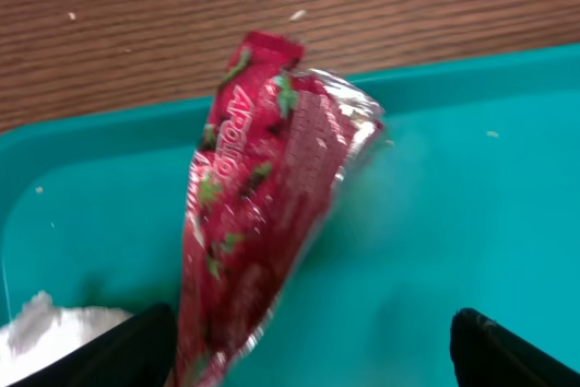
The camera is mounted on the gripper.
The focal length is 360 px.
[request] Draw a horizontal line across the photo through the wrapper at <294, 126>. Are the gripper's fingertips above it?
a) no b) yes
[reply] a)
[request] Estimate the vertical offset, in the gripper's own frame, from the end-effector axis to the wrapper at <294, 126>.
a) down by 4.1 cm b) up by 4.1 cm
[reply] b)
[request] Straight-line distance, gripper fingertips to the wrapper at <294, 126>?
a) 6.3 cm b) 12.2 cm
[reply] a)
